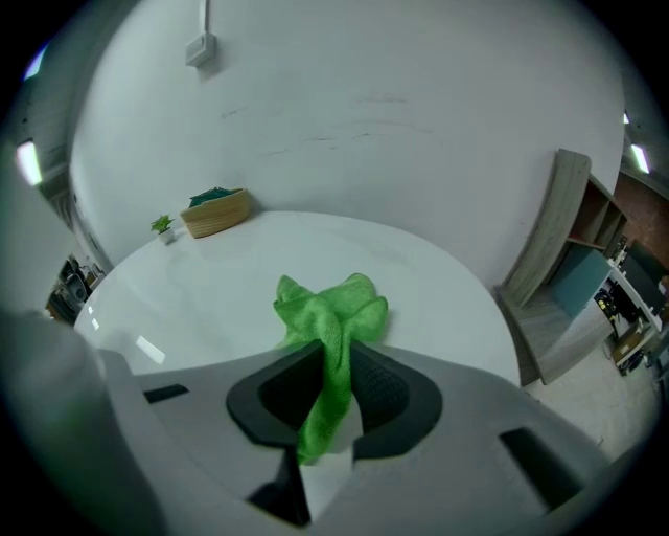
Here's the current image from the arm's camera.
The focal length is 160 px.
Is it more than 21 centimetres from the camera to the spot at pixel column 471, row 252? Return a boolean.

True

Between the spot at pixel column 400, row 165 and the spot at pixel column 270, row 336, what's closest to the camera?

The spot at pixel column 270, row 336

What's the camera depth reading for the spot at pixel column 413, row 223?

43.6 centimetres

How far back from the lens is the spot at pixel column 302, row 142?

34.1 centimetres

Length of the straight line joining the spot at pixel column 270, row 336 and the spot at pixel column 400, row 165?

44.4 centimetres

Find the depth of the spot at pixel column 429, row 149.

30.7 centimetres

